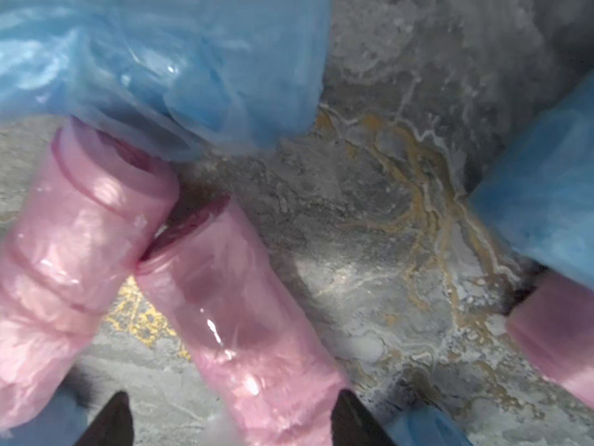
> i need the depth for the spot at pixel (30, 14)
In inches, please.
2.7 inches.
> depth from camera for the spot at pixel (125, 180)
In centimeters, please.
8.5 centimeters.
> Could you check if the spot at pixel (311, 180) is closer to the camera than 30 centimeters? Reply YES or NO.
YES.
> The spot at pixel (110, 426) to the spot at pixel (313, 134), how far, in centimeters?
9.5 centimeters.
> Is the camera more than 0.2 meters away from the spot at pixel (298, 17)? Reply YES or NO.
NO.
